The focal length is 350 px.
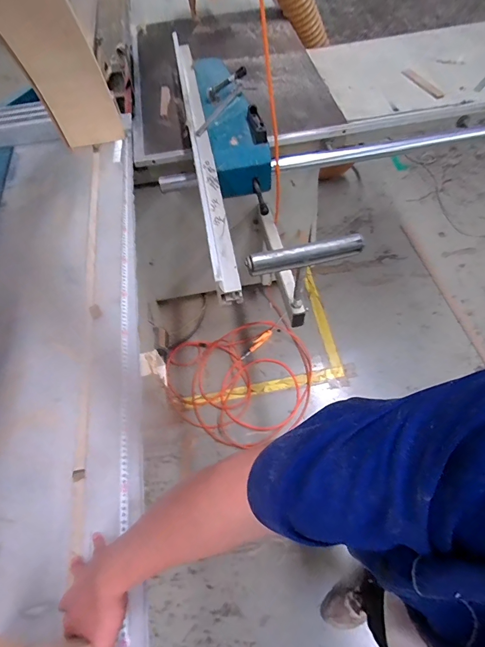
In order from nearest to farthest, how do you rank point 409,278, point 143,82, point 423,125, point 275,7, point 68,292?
point 68,292 < point 423,125 < point 143,82 < point 275,7 < point 409,278

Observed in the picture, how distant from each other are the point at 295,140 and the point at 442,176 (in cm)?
159.6

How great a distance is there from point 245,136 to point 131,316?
0.60m

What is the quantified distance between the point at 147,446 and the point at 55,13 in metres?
1.35

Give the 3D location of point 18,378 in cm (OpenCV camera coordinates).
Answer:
(-44.7, 11.0, 70.1)

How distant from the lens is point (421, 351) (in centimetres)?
168.4

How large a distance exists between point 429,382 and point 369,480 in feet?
5.14

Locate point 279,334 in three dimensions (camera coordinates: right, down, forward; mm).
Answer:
(176, 55, 1681)

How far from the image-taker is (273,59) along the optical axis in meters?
1.31

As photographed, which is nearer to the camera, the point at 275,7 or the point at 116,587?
the point at 116,587

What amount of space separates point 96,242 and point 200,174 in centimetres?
31.1

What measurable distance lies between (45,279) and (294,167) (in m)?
0.84

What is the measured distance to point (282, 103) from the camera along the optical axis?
1.19 m

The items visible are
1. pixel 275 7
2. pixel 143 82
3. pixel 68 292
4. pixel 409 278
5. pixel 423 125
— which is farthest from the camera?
pixel 409 278

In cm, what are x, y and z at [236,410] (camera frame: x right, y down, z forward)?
(-2.6, 37.7, 151.5)

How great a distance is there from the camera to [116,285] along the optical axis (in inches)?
31.49

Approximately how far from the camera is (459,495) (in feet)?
0.58

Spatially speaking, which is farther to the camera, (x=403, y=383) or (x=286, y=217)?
(x=403, y=383)

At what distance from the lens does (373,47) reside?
48.96 inches

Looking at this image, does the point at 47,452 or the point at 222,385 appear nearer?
the point at 47,452

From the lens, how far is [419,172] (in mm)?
2238

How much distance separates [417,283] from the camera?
5.938 feet

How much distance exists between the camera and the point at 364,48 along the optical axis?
1.24 m
